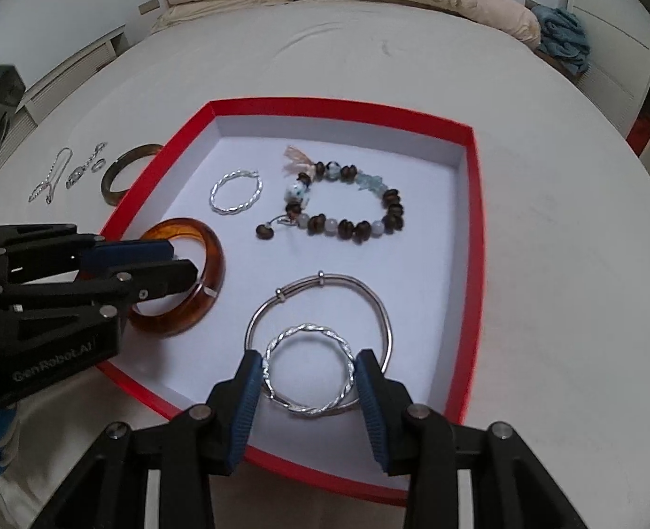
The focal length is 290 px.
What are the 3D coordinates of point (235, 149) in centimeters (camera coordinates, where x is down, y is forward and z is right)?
(-9.2, 20.7, -6.9)

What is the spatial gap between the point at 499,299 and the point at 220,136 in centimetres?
23.7

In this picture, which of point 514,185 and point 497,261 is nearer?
point 497,261

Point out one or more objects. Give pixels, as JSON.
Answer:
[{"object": "twisted silver hoop", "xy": [308, 368]}, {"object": "plain silver bangle", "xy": [378, 313]}]

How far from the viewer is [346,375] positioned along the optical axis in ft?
0.396

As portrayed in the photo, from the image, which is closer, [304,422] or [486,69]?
[304,422]

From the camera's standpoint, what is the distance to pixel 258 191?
17.8 cm

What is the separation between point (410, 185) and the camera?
6.85 inches

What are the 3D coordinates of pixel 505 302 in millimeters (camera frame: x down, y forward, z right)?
(20, 137, 101)

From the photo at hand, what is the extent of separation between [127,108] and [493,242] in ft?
1.541

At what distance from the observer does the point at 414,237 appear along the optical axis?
0.154m

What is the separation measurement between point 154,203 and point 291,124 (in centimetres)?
11.4

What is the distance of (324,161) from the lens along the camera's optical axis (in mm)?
190

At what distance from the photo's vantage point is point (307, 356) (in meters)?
0.126

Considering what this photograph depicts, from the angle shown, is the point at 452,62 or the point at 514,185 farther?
the point at 452,62

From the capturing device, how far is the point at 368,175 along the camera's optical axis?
0.175 m

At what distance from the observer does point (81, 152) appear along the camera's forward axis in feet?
0.847

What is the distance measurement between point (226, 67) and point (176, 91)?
8.5 centimetres
